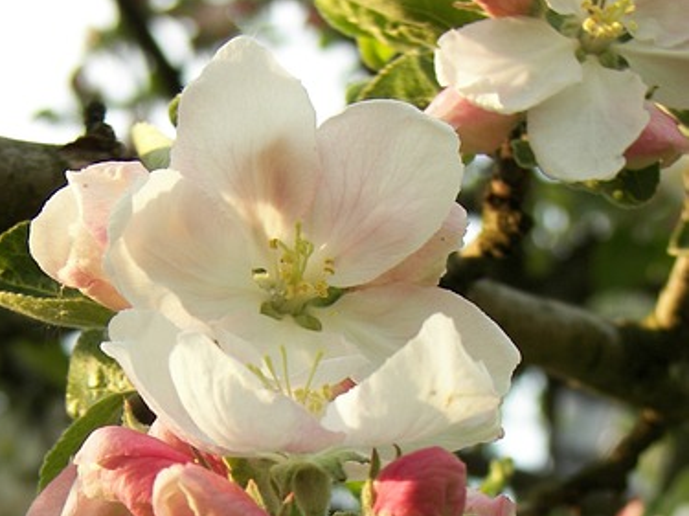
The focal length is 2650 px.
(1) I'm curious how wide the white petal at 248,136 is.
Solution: Roughly 0.7 in.
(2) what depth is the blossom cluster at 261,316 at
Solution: The blossom cluster at 261,316 sits about 11.8 in away.
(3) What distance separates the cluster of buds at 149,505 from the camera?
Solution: It's 11.0 in away.
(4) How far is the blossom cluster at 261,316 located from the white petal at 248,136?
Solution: Close to 0.8 in.
